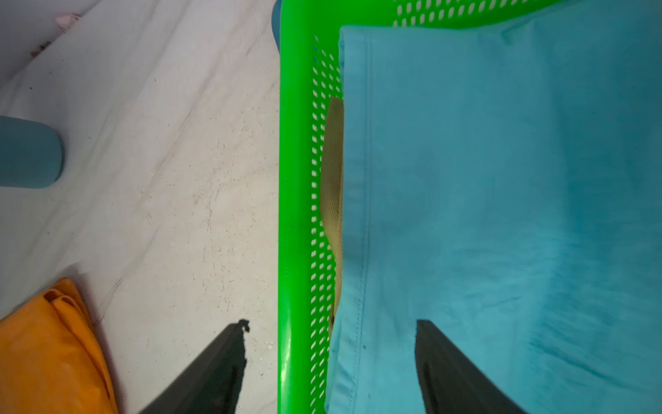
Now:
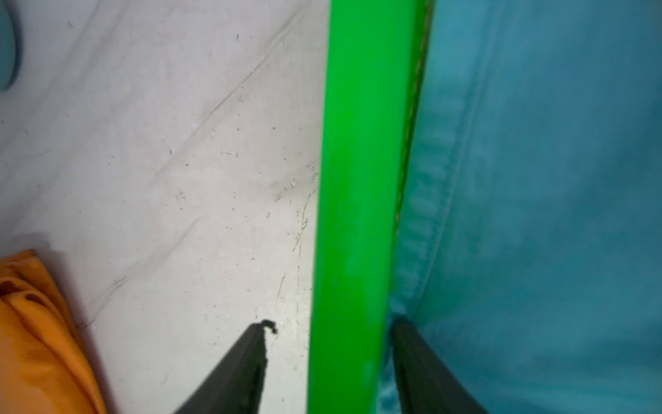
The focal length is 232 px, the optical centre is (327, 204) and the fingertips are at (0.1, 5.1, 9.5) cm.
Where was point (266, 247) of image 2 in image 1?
[194, 232]
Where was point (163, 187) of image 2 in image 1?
[139, 213]
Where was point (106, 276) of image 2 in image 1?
[110, 281]
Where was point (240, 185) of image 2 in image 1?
[177, 201]
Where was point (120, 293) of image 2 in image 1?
[118, 290]
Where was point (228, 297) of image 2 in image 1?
[178, 271]
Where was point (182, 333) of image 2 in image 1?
[155, 305]
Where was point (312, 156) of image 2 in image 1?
[209, 175]
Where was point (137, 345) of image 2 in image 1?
[129, 324]
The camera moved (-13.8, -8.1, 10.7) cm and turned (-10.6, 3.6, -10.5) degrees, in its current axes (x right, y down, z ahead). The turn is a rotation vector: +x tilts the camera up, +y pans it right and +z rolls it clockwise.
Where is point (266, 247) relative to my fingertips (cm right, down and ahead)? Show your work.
In image 1: (194, 232)
Lens distortion: small
Corrected for the turn = (194, 232) rotated by (10.6, -3.6, 10.5) degrees = (174, 162)
Parallax in x = 174 - 266 = -92 px
Pixels from centre = 174 - 327 = -153 px
Depth = (focal length × move right - pixels from centre × move ahead) / parallax = (232 × (-13.8) - (-153) × 10.7) / (-92) = (-3201.6 - (-1637.1)) / (-92) = -1564.5 / (-92) = 17.0 cm
Right of the camera ≈ -4.5 cm
Down from the camera ≈ 2.9 cm
Offset = (right, down, depth) - fingertips = (-4.5, 2.9, 17.0) - (0.1, 5.1, 9.5) = (-4.6, -2.2, 7.5) cm
If I closed now, would that point be between the fingertips? no
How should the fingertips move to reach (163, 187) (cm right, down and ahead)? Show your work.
In image 1: (139, 213)
Lens distortion: small
Corrected for the turn = (139, 213) rotated by (10.6, -3.6, 10.5) degrees = (114, 130)
Parallax in y = 130 - 187 = -57 px
Pixels from centre = 130 - 204 = -74 px
Depth = (focal length × move down - pixels from centre × move ahead) / parallax = (232 × (-8.1) - (-74) × 10.7) / (-57) = (-1879.2 - (-791.8)) / (-57) = -1087.4 / (-57) = 19.1 cm
Right of the camera = (x - centre x) × depth / focal length = (163 - 327) × 19.1 / 232 = -13.5 cm
Down from the camera = (y - centre y) × depth / focal length = (187 - 204) × 19.1 / 232 = -1.4 cm
Offset = (right, down, depth) - fingertips = (-13.5, -1.4, 19.1) - (0.1, 5.1, 9.5) = (-13.6, -6.5, 9.6) cm
If I closed now, would that point be between the fingertips? no
